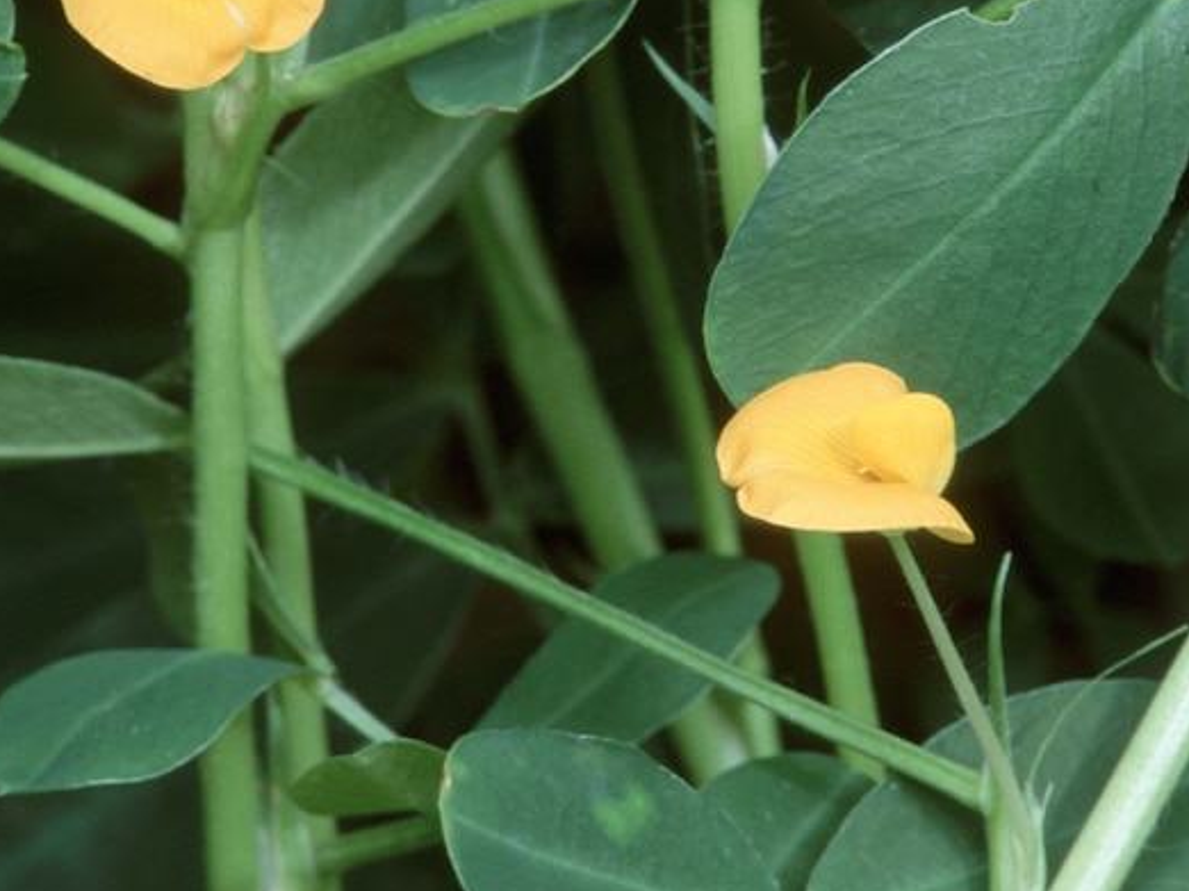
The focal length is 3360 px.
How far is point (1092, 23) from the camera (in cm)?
18.4
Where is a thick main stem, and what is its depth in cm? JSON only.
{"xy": [222, 593], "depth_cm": 20.5}
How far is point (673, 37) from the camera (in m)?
0.23
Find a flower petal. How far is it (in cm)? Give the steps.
Location: (848, 507)
Opposite edges: (736, 493), (969, 525)
Size in pixels = √((969 − 736)² + (525 − 493)²) = 235 px
Actual size ≈ 1.2 cm
Distance = focal length × actual size / size in pixels = 3360 × 1.2 / 235 = 17.2 cm
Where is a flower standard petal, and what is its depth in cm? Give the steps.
Location: (843, 454)
Opposite edges: (720, 440), (953, 468)
Size in pixels = √((953 − 720)² + (468 − 440)²) = 235 px
Actual size ≈ 1.2 cm
Distance = focal length × actual size / size in pixels = 3360 × 1.2 / 235 = 17.2 cm
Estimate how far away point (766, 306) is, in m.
0.18
